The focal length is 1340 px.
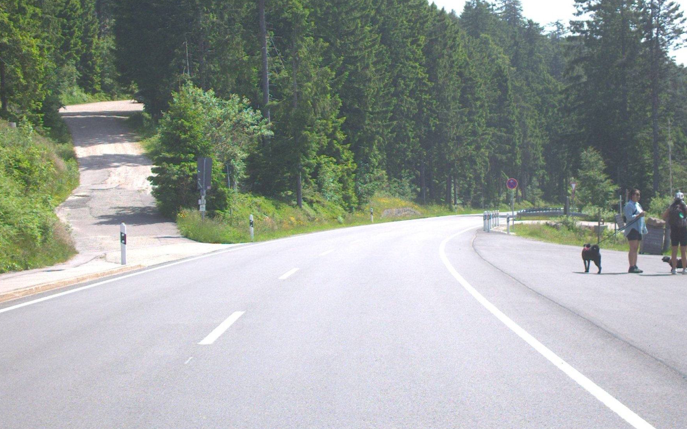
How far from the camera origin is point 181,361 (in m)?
12.4

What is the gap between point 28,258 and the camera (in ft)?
106

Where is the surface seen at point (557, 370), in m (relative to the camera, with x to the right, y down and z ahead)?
(1.88, 1.36, 11.75)

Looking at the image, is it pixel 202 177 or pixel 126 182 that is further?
pixel 126 182

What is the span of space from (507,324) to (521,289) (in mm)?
6322

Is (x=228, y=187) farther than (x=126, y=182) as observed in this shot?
No

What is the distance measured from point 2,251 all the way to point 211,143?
28.9 metres

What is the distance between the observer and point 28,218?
3384cm

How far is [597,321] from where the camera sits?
54.3 ft

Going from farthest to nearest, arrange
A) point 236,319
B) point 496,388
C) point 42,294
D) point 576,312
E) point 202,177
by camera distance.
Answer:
point 202,177, point 42,294, point 576,312, point 236,319, point 496,388

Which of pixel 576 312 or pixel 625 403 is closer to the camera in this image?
pixel 625 403

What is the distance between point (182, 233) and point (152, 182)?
17880 millimetres

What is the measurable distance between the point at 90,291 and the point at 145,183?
4765 cm

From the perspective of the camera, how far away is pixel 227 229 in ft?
174

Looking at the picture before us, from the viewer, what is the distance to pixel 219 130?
60.5 m

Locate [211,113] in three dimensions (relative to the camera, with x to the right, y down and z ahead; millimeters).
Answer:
(-5999, -4542, 60721)

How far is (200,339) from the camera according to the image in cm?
1453

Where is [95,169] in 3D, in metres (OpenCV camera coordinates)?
(-14.22, -2.54, 76.74)

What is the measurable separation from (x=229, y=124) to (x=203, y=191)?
3.68 m

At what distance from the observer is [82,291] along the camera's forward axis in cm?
2281

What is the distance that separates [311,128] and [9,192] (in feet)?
149

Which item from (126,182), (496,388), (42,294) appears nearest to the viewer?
(496,388)

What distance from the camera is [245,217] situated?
61.5 metres
